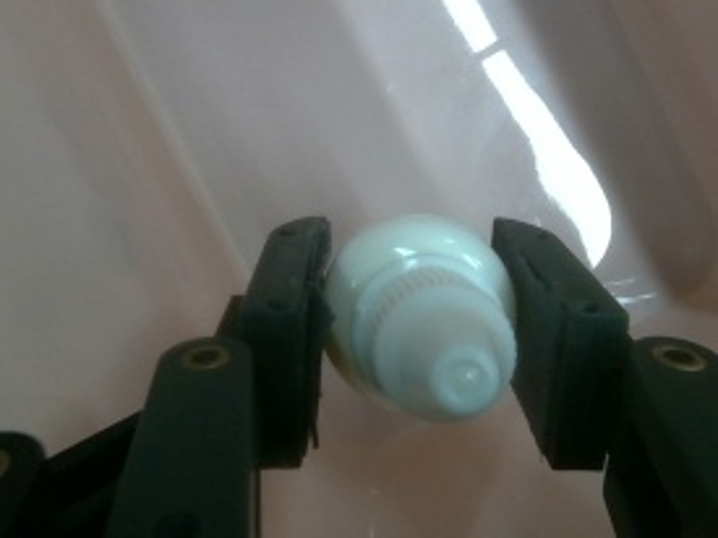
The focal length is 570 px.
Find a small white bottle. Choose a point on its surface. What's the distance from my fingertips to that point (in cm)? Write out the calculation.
Where the fingertips would meet: pixel (398, 268), depth ≈ 11.2 cm
Small white bottle: pixel (421, 314), depth ≈ 7.5 cm
Forward = object depth - fingertip depth = 7.5 - 11.2 = -3.7 cm
Right of the fingertips ≈ 0.0 cm
Down from the fingertips ≈ 0.3 cm
Straight-line distance = √(forward² + right² + down²) = √((-3.7)² + 0.0² + 0.3²) = 3.7 cm
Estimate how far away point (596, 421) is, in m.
0.08
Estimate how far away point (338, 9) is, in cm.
18.0
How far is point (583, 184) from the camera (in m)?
0.18
